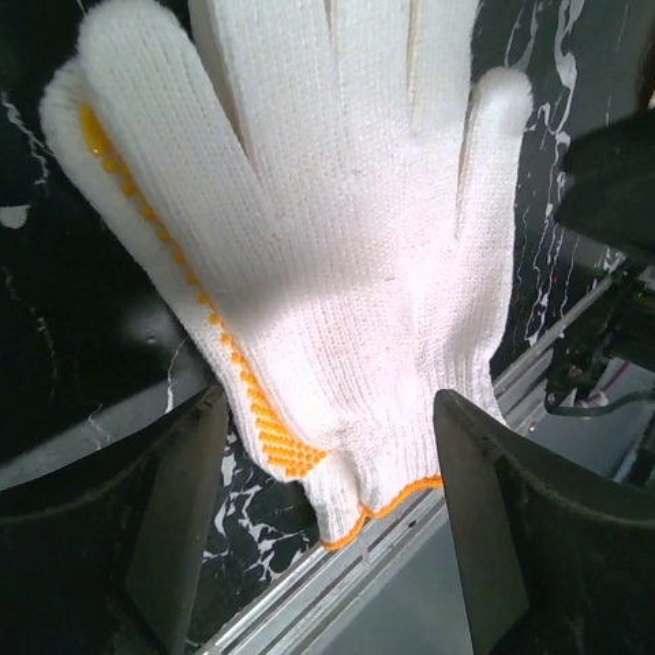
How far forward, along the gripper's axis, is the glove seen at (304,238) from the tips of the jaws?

0.033 metres

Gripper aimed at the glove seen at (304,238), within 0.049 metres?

Yep

